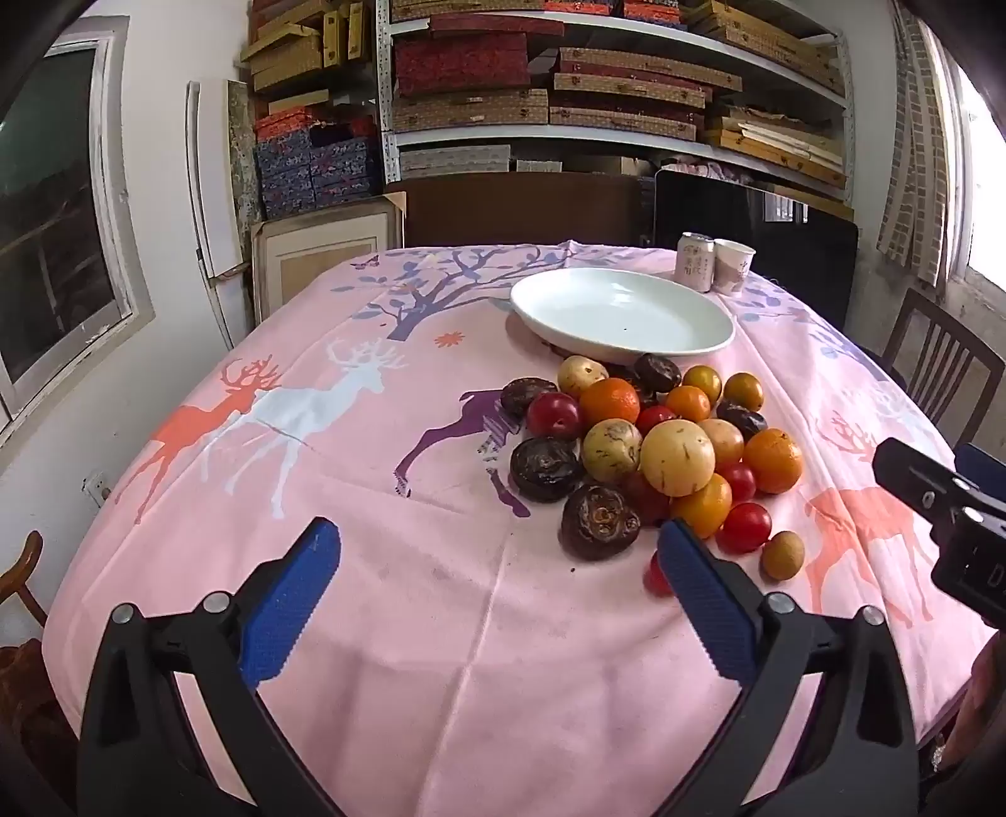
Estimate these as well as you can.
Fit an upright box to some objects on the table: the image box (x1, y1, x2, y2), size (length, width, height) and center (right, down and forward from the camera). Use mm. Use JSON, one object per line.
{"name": "small brown fruit", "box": [560, 485, 641, 561], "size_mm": [41, 32, 24], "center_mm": [52, 65, 197]}

